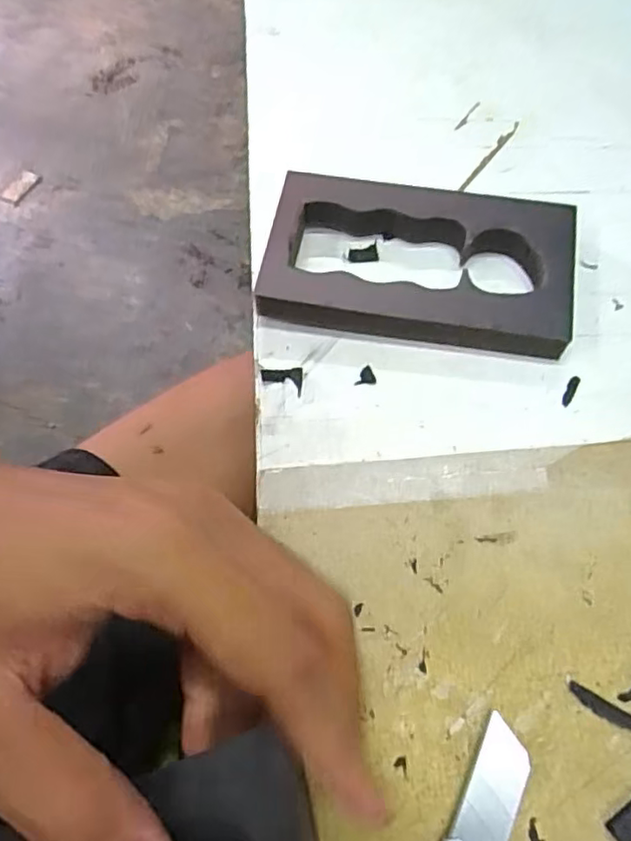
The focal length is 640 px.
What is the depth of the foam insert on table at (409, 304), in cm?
30.8
